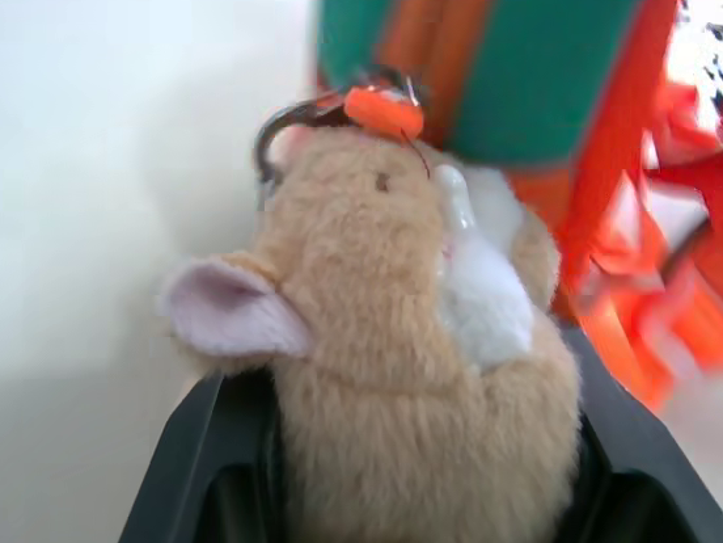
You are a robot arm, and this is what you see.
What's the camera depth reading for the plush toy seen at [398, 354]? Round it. 6 centimetres.
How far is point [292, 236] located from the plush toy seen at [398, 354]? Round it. roughly 2 centimetres
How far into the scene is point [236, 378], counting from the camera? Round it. It's 7 centimetres away.
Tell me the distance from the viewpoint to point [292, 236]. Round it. Estimated at 7 centimetres.
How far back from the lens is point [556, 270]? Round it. Somewhere near 8 centimetres.
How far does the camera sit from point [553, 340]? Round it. It's roughly 7 centimetres from the lens.
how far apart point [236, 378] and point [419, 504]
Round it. Straight line: 3 centimetres.
